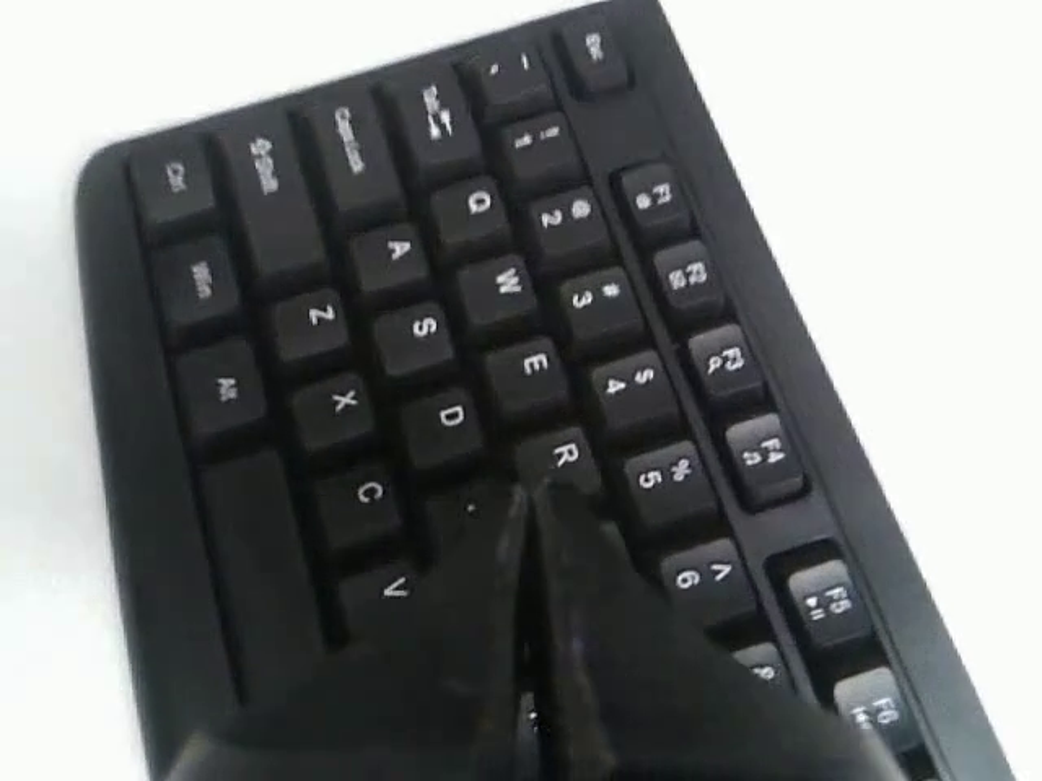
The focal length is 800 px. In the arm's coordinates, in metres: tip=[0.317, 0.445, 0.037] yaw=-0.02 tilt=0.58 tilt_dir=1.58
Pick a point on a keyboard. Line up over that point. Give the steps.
Keyboard: pixel (388, 293)
Going straight down, the gripper lands at: (527, 574)
Gap right in the picture ≈ -0.029 m
Gap up in the picture ≈ 0.053 m
Picture right, in the arm's axes = (cos(yaw), sin(yaw)) = (cos(-0.02), sin(-0.02)) = (1.000, -0.020)
Picture up, in the arm's axes = (-sin(yaw), cos(yaw)) = (0.020, 1.000)
Move = gap right * picture right + gap up * picture up = -0.029 * (1.000, -0.020) + 0.053 * (0.020, 1.000) = (-0.028, 0.054) m
Target = tip + move = (0.317, 0.445) + (-0.028, 0.054) = (0.289, 0.499) m
Length of the move = sqrt((-0.028)^2 + 0.054^2) = 0.061 m
Lined up already (within 0.02 m)? 0.061 >= 0.02, so no
